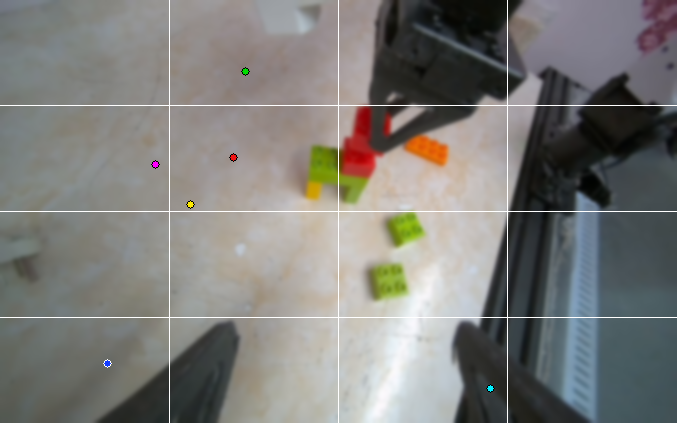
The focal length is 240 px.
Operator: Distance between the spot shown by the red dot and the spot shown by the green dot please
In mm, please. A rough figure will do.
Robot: 151
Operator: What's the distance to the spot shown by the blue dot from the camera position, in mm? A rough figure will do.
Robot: 189
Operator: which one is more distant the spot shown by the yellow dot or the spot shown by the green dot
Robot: spot shown by the green dot
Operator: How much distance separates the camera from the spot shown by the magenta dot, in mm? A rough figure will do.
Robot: 267
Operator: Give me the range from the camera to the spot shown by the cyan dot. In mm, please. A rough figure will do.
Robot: 76
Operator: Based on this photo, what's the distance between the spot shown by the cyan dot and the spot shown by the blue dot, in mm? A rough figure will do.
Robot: 269
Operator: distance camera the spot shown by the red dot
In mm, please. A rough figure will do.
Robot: 291
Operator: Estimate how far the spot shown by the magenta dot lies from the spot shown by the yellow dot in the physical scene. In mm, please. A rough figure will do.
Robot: 64
